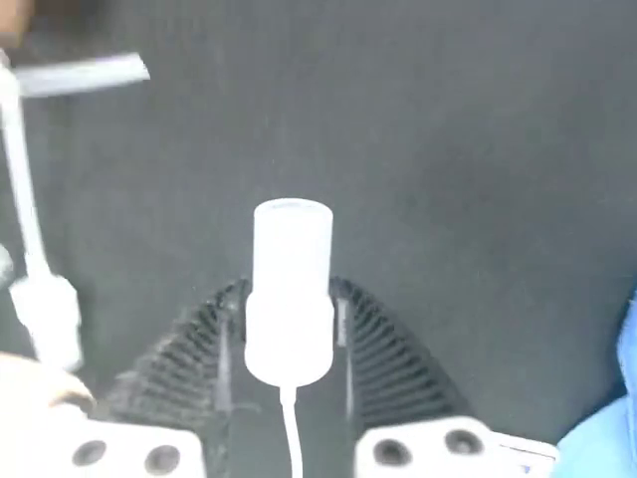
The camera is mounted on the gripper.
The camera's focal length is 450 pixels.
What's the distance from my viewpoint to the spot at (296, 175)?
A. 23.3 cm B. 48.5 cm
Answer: A.
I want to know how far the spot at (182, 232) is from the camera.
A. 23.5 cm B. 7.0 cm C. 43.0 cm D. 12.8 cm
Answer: A.
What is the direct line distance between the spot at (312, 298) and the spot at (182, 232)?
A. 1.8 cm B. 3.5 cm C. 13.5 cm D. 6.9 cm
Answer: C.
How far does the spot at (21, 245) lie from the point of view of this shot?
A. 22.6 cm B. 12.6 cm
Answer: A.
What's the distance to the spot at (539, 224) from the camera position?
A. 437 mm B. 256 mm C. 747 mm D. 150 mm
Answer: B.
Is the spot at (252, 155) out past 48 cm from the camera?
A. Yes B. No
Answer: B.
